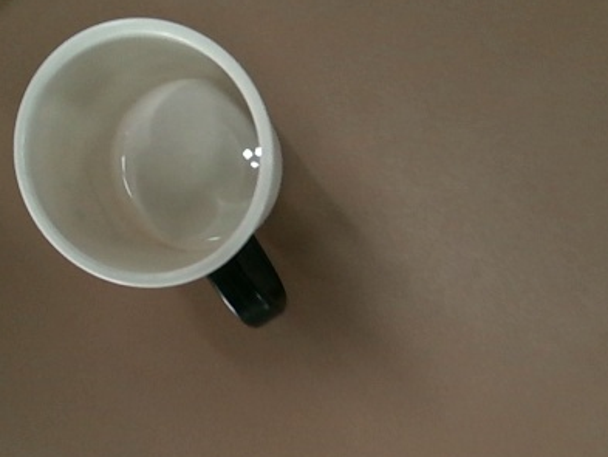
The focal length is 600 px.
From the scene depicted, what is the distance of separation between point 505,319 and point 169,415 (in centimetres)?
18.5

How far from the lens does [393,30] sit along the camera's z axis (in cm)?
30.1

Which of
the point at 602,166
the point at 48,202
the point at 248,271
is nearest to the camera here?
the point at 48,202

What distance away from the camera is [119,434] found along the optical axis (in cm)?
31.7

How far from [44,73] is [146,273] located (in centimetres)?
8.6

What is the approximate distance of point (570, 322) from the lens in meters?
0.303

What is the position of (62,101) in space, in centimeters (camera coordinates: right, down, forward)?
(-9.9, -5.2, 25.2)

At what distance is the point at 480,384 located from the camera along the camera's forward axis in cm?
30.6

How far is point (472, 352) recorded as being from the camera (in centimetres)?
30.6

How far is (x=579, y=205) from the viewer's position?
0.983 feet

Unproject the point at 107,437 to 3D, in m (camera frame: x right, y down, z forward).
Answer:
(-0.107, 0.114, 0.318)

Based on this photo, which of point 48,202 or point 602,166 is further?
point 602,166

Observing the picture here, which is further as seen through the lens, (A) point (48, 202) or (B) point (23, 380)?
(B) point (23, 380)

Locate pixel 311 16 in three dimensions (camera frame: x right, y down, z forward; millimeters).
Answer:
(4, -103, 303)

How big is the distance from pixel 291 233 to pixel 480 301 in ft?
0.338

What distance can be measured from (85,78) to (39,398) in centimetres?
17.5

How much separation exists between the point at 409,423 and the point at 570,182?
5.85 inches

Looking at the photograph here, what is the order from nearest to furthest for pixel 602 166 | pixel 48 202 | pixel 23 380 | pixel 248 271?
pixel 48 202 → pixel 248 271 → pixel 602 166 → pixel 23 380

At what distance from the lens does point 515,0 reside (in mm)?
297

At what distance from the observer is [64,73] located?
0.241 m

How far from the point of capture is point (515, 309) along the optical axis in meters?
0.304

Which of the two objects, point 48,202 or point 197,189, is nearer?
point 48,202

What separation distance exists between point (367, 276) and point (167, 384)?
121 mm
